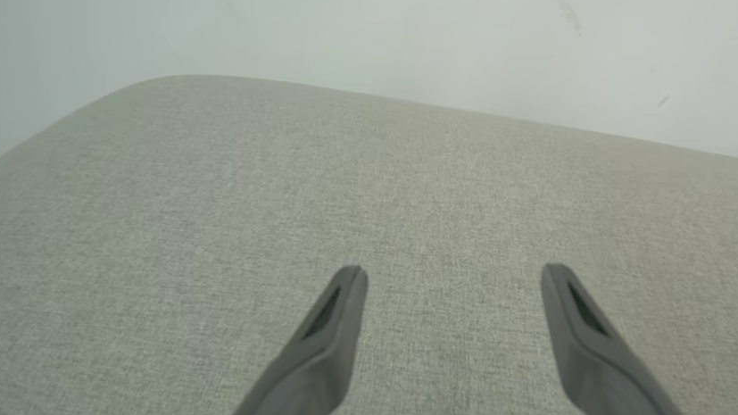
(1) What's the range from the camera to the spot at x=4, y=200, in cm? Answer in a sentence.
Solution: The estimated depth of the spot at x=4, y=200 from the camera is 28.0 centimetres.
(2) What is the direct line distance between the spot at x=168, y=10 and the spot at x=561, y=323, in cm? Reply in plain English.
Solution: Straight-line distance, the spot at x=168, y=10 to the spot at x=561, y=323: 67.5 centimetres.
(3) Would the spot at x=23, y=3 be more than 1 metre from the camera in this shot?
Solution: No
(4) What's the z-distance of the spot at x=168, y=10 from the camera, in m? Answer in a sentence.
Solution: Relative to the camera, the spot at x=168, y=10 sits at a depth of 0.617 metres.
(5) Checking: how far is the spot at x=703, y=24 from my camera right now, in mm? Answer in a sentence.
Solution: The spot at x=703, y=24 is at a depth of 485 millimetres.
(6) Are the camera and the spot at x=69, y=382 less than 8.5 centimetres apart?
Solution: No
